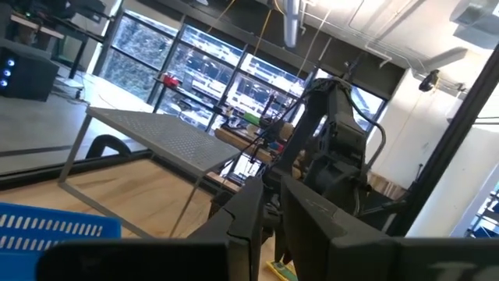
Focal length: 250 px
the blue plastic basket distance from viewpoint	29.2 centimetres
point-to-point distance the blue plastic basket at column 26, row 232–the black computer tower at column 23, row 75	368.6 centimetres
